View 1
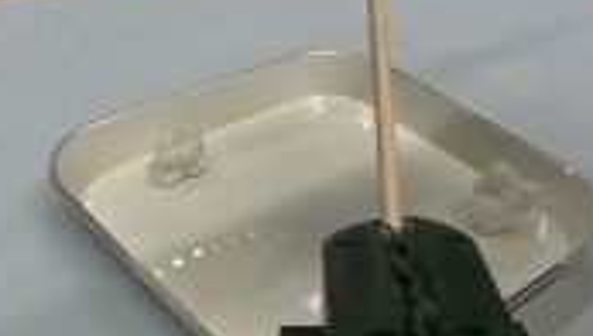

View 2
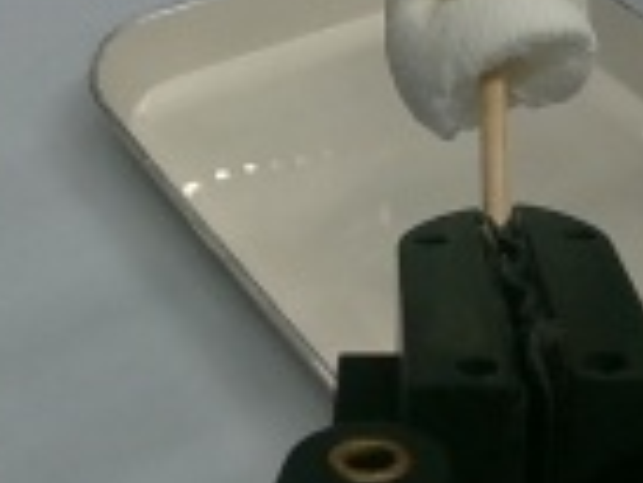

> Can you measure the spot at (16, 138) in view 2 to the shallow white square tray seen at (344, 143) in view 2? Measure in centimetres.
~8.3 centimeters
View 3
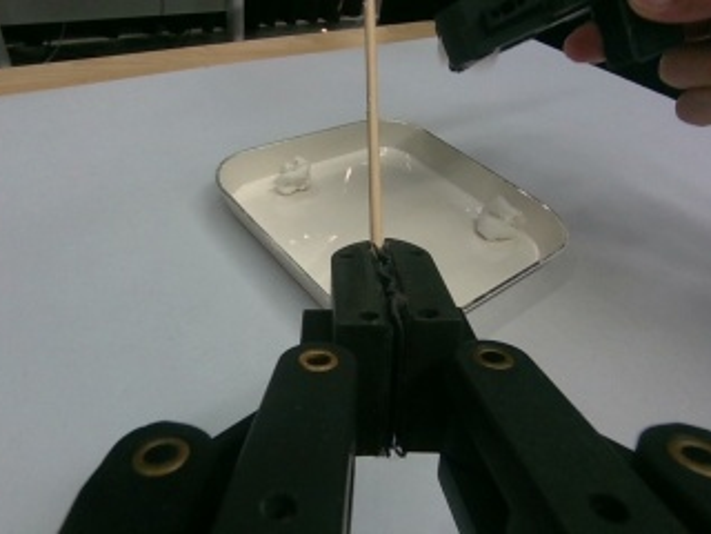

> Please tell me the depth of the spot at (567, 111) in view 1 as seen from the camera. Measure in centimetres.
It's 34.2 centimeters away.
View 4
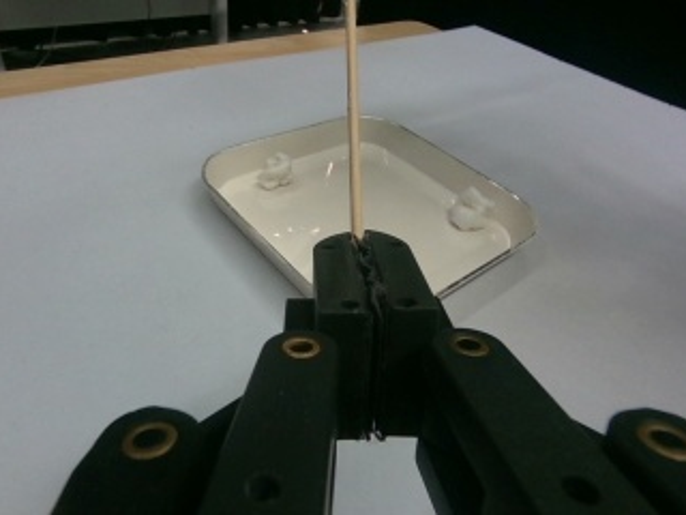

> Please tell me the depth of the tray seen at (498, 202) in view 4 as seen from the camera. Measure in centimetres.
Its depth is about 28.7 centimeters.
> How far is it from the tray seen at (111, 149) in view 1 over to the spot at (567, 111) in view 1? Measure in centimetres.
They're about 20.3 centimeters apart.
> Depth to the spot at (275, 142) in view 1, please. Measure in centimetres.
Somewhere near 30.2 centimeters.
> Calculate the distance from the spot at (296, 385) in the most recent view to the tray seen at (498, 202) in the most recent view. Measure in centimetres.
Close to 24.9 centimeters.
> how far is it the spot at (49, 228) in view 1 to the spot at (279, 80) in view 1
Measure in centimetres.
The distance is about 11.6 centimeters.
